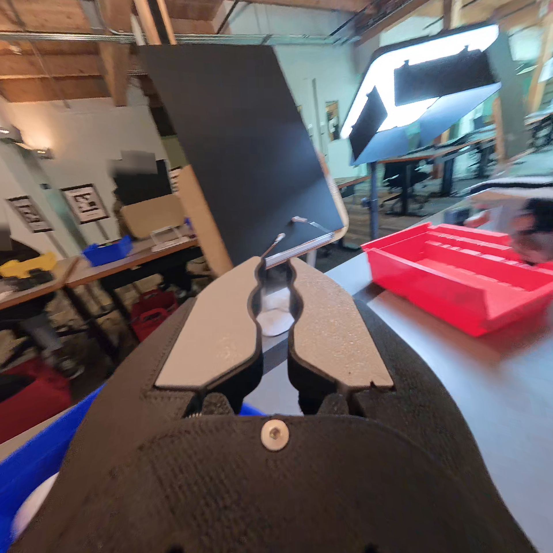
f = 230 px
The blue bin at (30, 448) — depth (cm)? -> 27.2 centimetres
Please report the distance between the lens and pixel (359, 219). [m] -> 3.532 metres
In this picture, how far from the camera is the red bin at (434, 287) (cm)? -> 42.5 centimetres
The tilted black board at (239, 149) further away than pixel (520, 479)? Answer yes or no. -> Yes
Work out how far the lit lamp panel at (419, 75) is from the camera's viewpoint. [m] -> 0.405 metres
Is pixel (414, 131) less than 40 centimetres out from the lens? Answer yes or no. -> No
